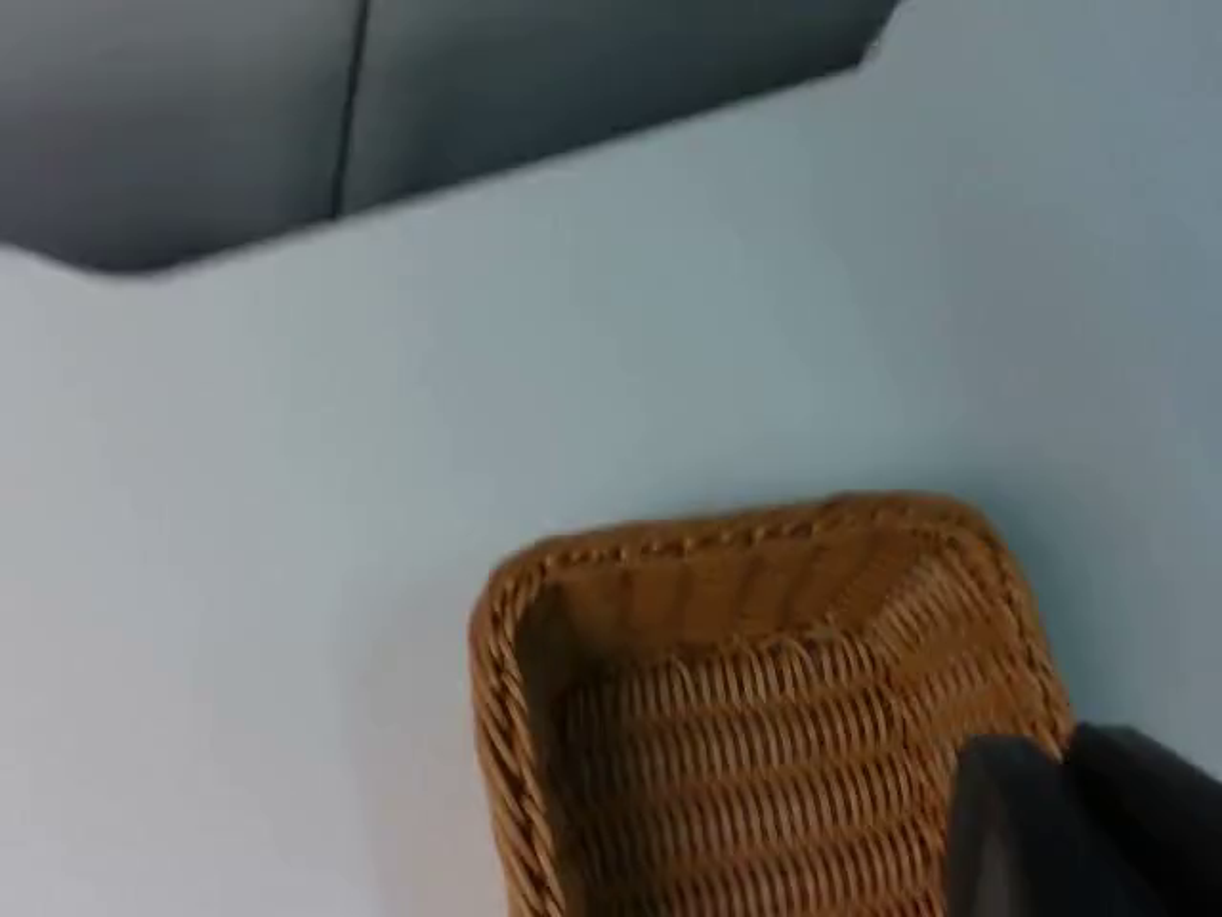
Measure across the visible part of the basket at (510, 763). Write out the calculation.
Actual size ≈ 19.9 cm
Edge pixels: (472, 704), (1068, 704)
Size in the image = 1068 - 472 = 596 px
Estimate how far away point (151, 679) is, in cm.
36.7
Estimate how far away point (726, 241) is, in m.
0.477
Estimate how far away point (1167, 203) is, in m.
0.560
